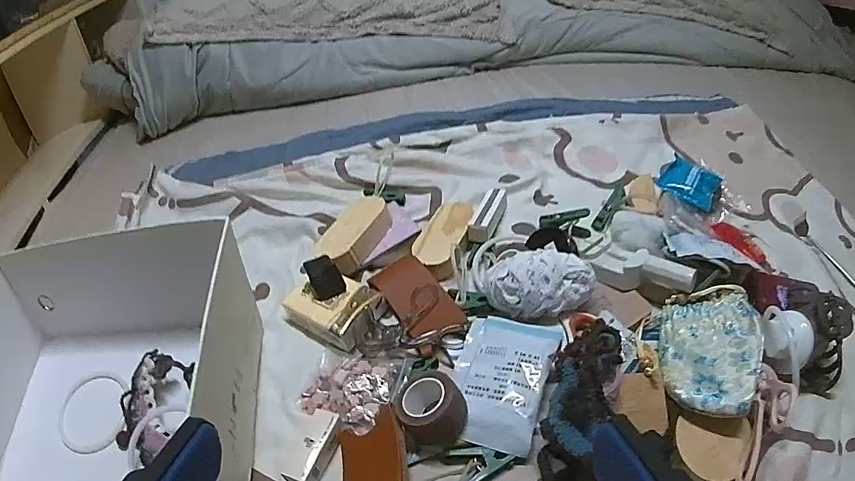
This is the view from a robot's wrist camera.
**For a 0.055 m opening, is the brown tape roll near x=428, y=405 narrow enough?**
yep

**Any idea how far the brown tape roll near x=428, y=405 is from the white cardboard box near x=174, y=290? Round it.**
0.23 m

